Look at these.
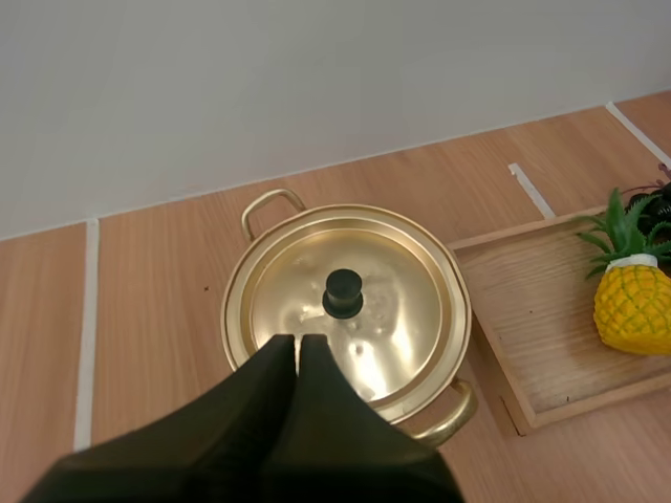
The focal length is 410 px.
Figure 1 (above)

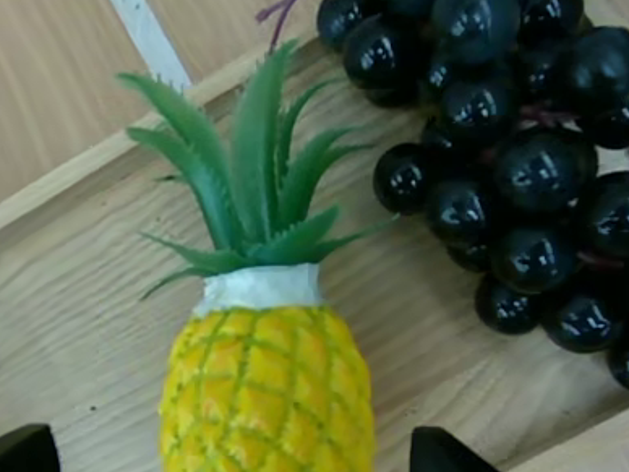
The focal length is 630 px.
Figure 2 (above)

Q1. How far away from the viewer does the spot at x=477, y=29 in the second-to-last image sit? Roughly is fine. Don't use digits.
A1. fourteen inches

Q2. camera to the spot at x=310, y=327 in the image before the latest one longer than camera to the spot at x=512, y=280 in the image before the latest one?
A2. no

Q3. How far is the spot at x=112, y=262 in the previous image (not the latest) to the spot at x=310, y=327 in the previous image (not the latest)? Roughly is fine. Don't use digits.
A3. nine inches

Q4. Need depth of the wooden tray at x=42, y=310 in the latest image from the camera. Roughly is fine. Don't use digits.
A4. nine inches

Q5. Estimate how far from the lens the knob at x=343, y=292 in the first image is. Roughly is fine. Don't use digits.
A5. ten inches

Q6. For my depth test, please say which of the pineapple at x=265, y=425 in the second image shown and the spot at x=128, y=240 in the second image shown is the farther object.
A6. the spot at x=128, y=240 in the second image shown

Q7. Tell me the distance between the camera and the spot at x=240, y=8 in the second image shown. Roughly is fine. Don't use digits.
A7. nine inches

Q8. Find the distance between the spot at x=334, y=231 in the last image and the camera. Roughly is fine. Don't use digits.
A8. eight inches

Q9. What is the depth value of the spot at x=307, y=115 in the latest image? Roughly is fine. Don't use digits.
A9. nine inches

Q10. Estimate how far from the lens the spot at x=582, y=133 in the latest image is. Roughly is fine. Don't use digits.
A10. seven inches

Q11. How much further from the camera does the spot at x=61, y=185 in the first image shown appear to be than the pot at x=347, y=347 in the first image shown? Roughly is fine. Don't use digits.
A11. four inches

